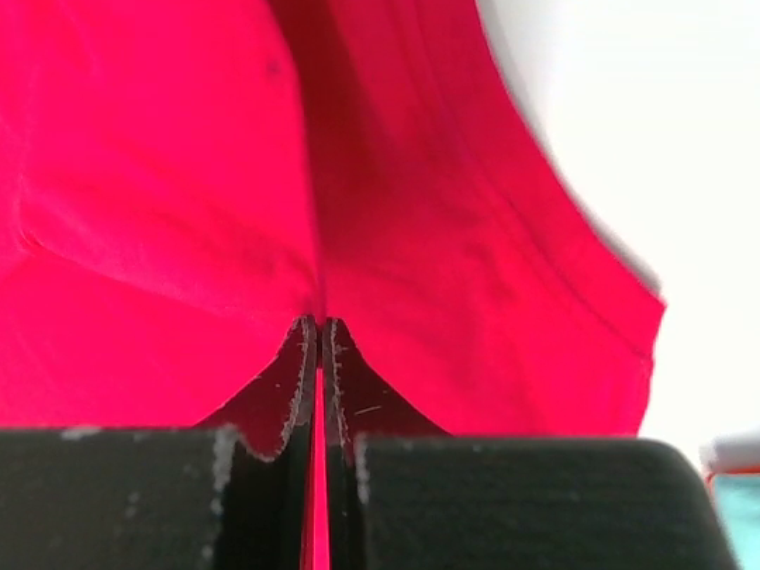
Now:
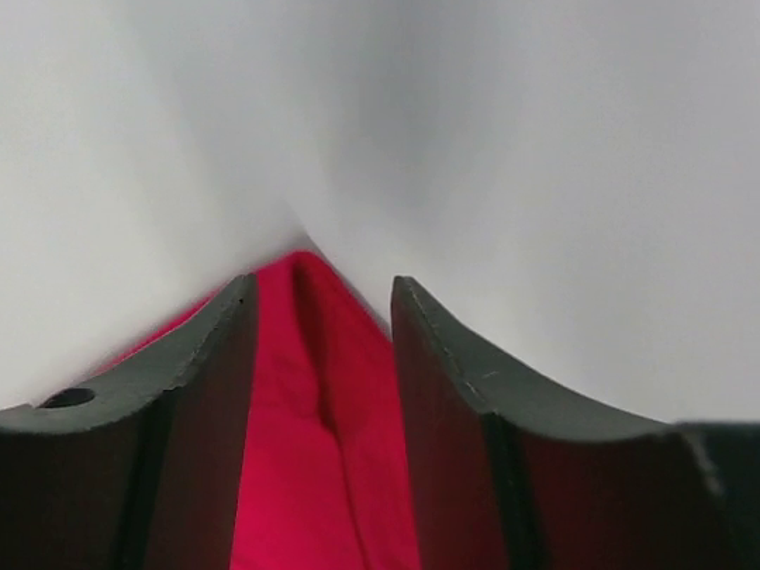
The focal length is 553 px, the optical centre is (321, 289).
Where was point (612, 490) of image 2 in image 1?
on the gripper
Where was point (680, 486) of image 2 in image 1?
on the gripper
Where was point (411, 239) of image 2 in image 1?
out of view
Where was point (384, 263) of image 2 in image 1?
out of view
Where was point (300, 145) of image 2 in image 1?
out of view
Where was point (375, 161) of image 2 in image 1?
out of view
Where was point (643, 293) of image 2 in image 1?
out of view
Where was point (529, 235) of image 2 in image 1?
out of view
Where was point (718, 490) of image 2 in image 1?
on the gripper
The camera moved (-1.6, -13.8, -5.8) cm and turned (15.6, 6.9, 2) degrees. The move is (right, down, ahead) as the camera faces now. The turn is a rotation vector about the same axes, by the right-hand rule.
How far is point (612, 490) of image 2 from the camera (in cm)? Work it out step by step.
Match in image 1: it moves with the camera, so can't triangulate
Estimated depth ≈ 3.7 cm
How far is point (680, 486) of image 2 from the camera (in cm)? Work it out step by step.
Match in image 1: it moves with the camera, so can't triangulate
Estimated depth ≈ 3.1 cm
